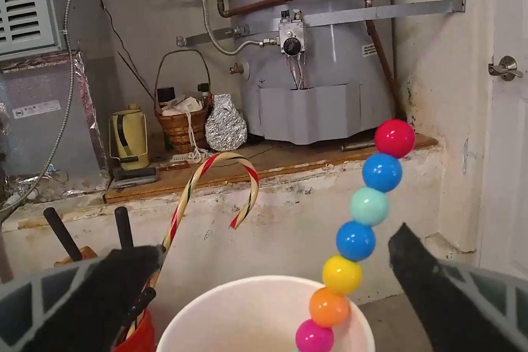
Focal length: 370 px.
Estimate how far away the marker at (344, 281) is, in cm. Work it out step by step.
Actual span ~ 1.7 cm
Edge pixels: (322, 273), (357, 287)
Apparent span = sqrt((357 - 322)**2 + (287 - 273)**2) = 38 px
Depth = focal length * actual span / apparent span = 370 * 1.7 / 38 = 16.6 cm
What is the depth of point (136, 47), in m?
1.652
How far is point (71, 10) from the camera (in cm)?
106.4
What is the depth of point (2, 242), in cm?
102.1
